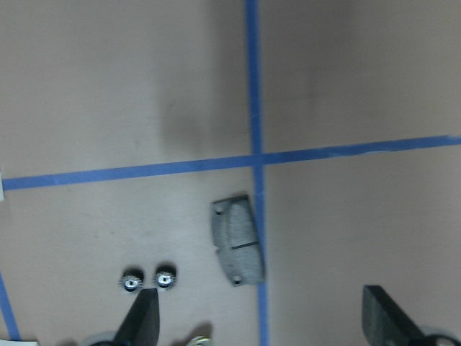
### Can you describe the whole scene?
A pale, greyish surface is divided by crossing blue lines. Below the horizontal line are a dark grey, flat rectangular object beside the vertical line and two small, shiny dark round objects to its left. Dark gripper parts show at the bottom edge, along with a few partly visible items.

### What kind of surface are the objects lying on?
A pale greyish surface with blue lines

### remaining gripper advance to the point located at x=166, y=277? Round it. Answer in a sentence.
The axial distance from the jaws to the point located at x=166, y=277 is 6 in.

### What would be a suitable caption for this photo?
A dark rectangular object and two small dark round objects rest on a pale surface marked with blue lines.

